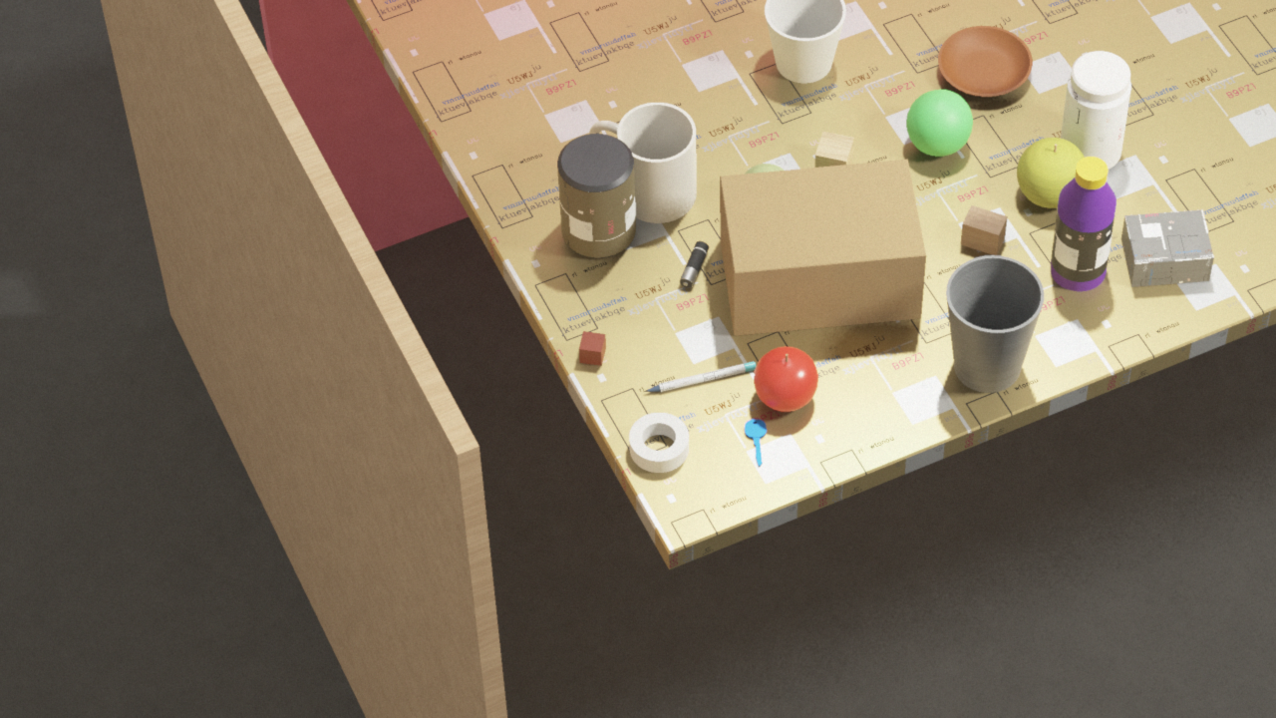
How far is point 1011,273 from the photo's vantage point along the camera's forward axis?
10.112ft

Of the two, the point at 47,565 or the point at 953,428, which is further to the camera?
the point at 47,565

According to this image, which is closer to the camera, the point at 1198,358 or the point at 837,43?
the point at 837,43

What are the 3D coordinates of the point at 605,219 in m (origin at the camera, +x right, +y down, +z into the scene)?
(-0.031, -0.135, 3.176)

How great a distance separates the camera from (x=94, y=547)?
405.7 centimetres

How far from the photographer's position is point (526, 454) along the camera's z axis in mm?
4128

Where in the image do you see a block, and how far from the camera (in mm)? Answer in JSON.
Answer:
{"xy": [592, 348], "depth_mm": 3134}

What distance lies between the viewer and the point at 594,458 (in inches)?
162.29

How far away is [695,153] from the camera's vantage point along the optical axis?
3.21m

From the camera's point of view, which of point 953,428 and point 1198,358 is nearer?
point 953,428

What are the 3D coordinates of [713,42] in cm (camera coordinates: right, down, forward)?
(7.8, -32.8, 339.5)

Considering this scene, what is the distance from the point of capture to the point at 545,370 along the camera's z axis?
13.799 feet

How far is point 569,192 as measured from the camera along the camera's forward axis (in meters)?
3.16

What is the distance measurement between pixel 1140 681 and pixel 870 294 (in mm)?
971

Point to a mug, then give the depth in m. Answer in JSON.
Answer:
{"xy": [659, 159], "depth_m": 3.287}

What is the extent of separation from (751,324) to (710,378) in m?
0.07

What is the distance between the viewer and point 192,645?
3.97 meters

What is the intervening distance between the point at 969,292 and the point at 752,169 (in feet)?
0.88

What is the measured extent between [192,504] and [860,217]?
1277 mm
